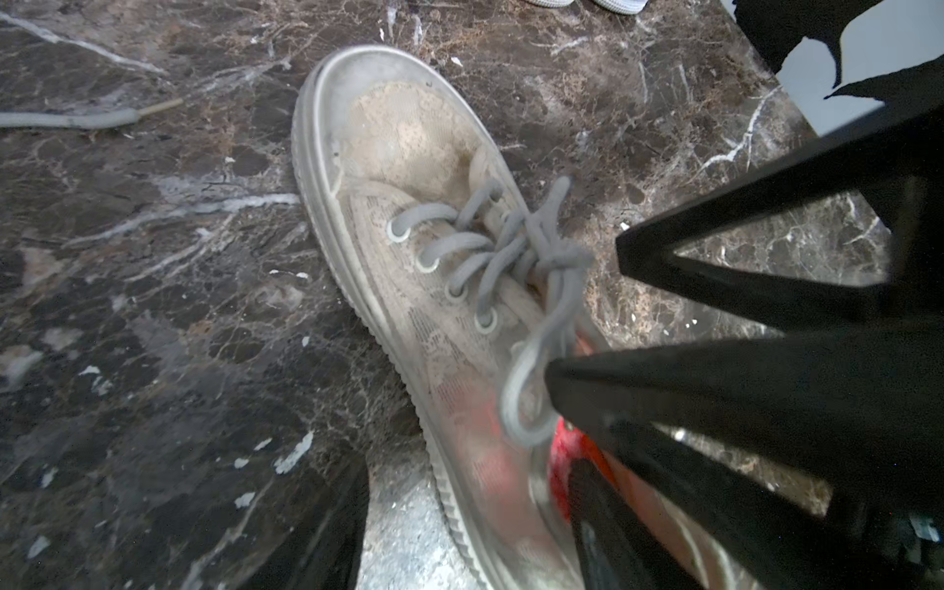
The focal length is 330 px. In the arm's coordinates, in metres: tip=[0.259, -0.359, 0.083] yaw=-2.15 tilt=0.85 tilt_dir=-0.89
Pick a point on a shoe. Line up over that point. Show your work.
Shoe: at (437, 249)
Where the gripper would land: (417, 447)
Error right in the image ≈ -0.010 m, ignoring height (the point only appears right of the landing spot because of the viewpoint)
Error up in the image ≈ 0.064 m
Image right, in the arm's axes = (cos(yaw), sin(yaw)) = (cos(-2.15), sin(-2.15)) = (-0.547, -0.837)
Image up, in the arm's axes = (-sin(yaw), cos(yaw)) = (0.837, -0.547)
Move = error right × image right + error up × image up = -0.010 × (-0.547, -0.837) + 0.064 × (0.837, -0.547) = (0.059, -0.027) m
New position = tip + move = (0.259, -0.359) + (0.059, -0.027) = (0.318, -0.386) m
Length of the move = √(0.059² + (-0.027)²) = 0.065 m
Lined up already (within 0.02 m)? 0.065 ≥ 0.02, so no
